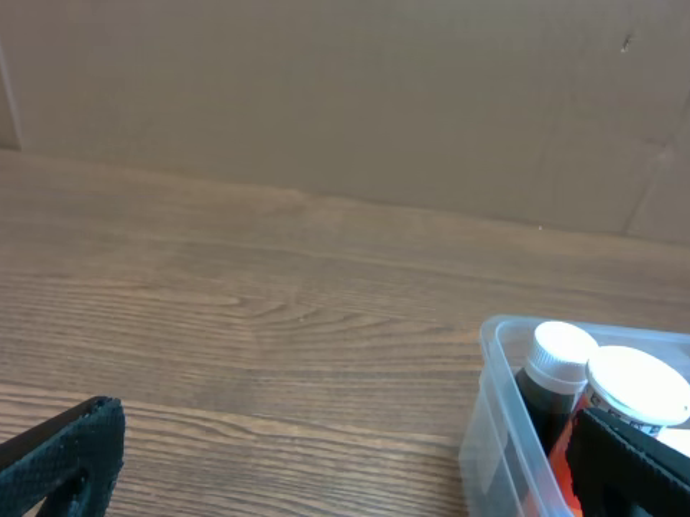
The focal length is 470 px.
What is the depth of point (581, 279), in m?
0.514
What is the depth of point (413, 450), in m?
0.290
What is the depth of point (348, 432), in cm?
29.4
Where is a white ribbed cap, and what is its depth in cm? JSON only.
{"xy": [562, 351], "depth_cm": 20.9}
